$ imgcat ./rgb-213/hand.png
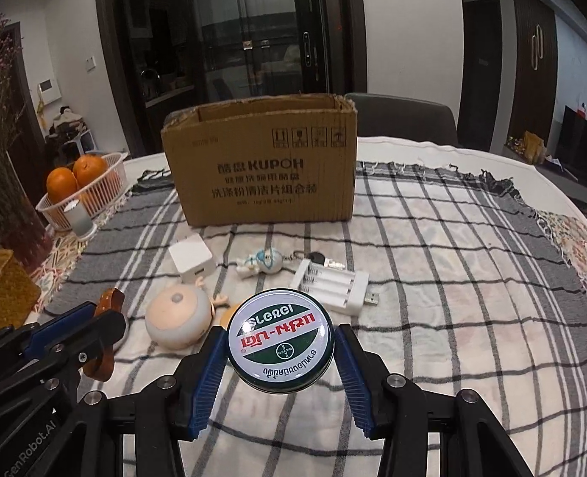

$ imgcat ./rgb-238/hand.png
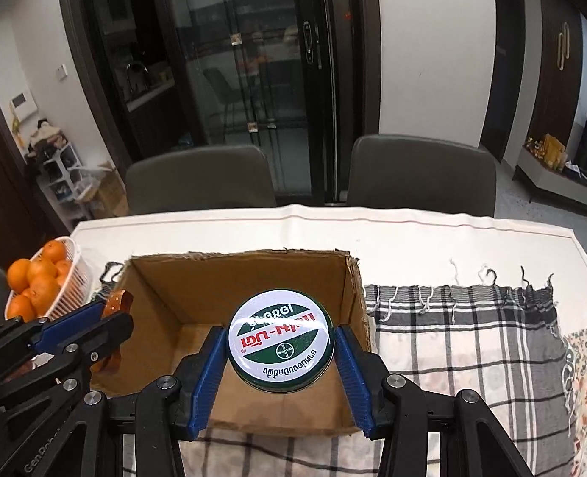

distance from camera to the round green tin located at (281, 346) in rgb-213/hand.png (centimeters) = 10.3
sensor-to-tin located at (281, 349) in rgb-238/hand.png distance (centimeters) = 10.2
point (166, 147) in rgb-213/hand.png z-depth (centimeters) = 28.2
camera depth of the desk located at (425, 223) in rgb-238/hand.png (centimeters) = 46.2
